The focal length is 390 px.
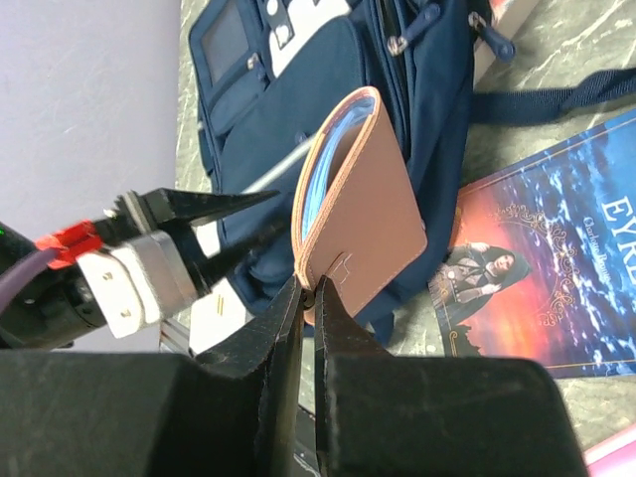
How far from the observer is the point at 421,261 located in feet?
0.98

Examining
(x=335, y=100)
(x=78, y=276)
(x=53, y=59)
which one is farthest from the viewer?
(x=53, y=59)

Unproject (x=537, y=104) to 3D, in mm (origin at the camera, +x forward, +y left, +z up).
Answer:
(280, -153, 95)

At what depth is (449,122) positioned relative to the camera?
27.4 centimetres

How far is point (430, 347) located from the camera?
35.3cm

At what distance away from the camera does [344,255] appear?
0.505 ft

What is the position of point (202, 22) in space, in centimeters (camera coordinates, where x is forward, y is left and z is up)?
(50.9, 16.3, 28.1)

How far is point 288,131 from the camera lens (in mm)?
345

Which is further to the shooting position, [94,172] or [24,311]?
[94,172]

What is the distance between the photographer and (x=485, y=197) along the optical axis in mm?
291

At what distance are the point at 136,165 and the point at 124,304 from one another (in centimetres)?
64.5

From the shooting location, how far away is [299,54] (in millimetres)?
337

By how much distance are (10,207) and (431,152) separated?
689 millimetres

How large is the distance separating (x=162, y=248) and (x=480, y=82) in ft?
0.89

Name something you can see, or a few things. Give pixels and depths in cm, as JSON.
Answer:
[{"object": "bag", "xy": [299, 110], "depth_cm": 33.5}, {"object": "tan leather notebook", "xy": [363, 213], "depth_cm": 15.3}]

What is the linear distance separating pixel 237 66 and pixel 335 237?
38.2cm

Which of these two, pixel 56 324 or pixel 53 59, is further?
pixel 53 59

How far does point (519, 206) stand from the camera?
0.891ft
